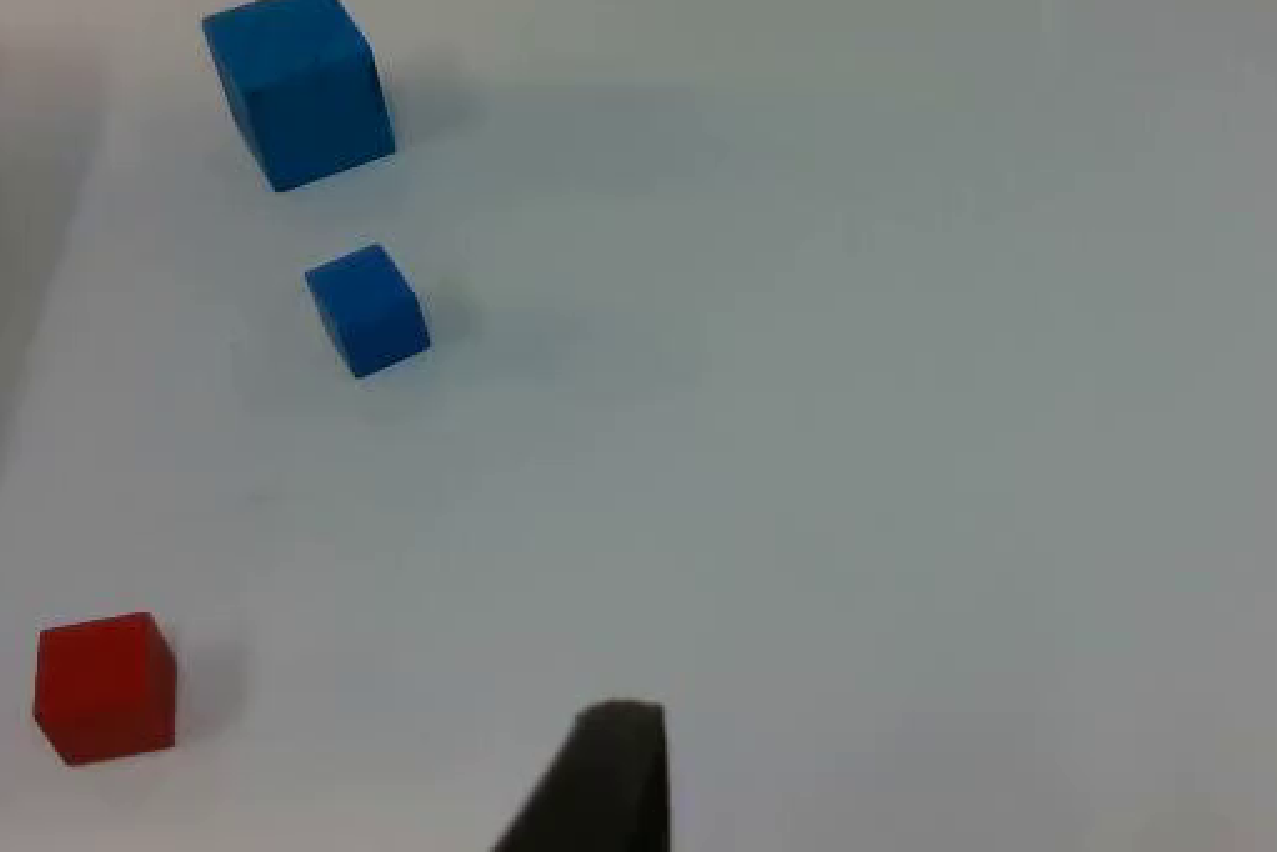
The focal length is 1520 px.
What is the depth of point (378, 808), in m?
0.419
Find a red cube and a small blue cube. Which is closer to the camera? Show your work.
Red cube: at (106, 688), depth ≈ 41.3 cm
Small blue cube: at (368, 308), depth ≈ 50.7 cm
Depths: 41.3 < 50.7
Closer to the camera: red cube
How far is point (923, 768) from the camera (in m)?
0.424
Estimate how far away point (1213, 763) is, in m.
0.424
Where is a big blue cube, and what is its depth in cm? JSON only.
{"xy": [301, 88], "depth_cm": 55.0}
